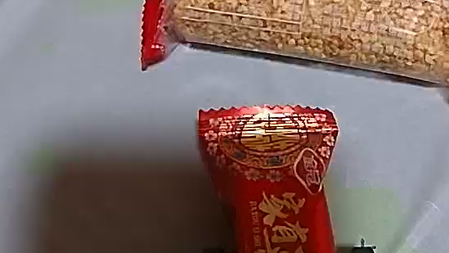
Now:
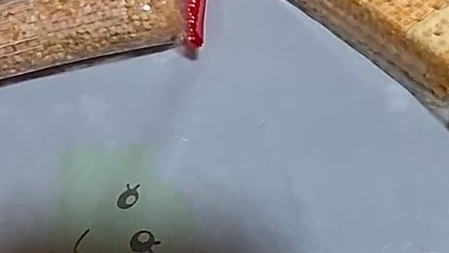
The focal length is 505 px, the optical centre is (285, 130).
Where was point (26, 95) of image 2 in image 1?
[255, 76]
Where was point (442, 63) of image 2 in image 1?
out of view
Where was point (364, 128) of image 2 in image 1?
out of view
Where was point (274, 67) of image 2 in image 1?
out of view
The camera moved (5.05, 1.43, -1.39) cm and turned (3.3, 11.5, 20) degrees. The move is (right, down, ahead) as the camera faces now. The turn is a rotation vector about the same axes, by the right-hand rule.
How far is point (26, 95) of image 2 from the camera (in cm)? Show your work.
Match in image 1: (255, 76)
Lens distortion: too large to triangulate
Depth by eye ~ 16.5 cm
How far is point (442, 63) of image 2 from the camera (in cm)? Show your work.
Match in image 1: out of view, so can't triangulate
Depth by eye ~ 14.5 cm
